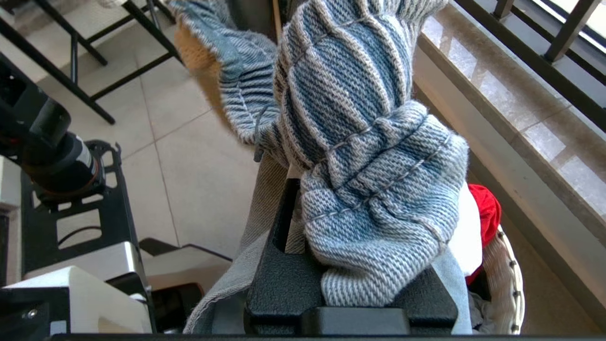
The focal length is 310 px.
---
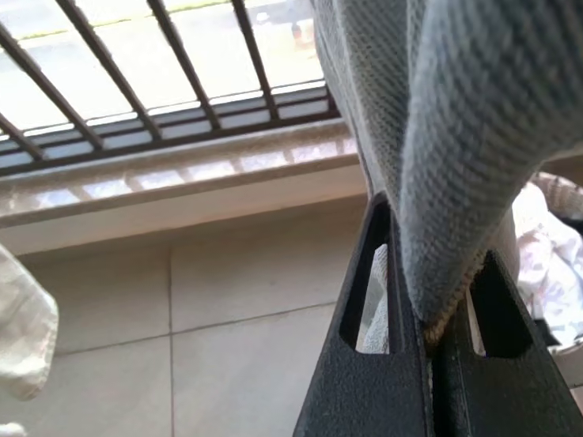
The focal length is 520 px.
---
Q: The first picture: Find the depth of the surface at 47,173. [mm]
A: 464 millimeters
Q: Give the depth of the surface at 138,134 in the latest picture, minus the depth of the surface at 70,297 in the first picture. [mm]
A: 1178 millimeters
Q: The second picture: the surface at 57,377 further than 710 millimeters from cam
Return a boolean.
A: true
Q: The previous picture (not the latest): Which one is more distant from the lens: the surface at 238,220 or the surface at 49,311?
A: the surface at 238,220
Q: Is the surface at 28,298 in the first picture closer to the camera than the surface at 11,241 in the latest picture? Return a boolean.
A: true
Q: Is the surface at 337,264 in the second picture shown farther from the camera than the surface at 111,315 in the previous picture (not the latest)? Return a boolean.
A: true
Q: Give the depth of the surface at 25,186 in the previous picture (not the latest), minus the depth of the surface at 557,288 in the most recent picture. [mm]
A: -363 millimeters
